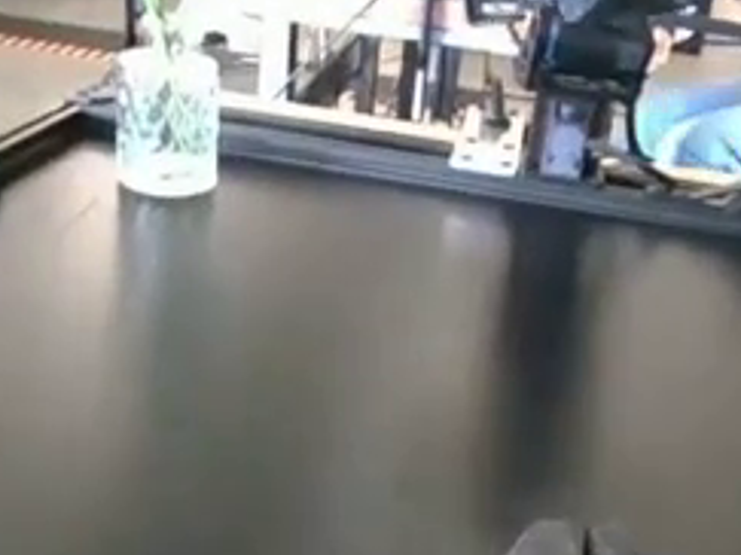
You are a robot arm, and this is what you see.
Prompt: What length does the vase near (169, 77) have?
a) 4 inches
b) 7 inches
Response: a)

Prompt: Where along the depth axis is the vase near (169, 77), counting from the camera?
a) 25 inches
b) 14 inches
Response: a)

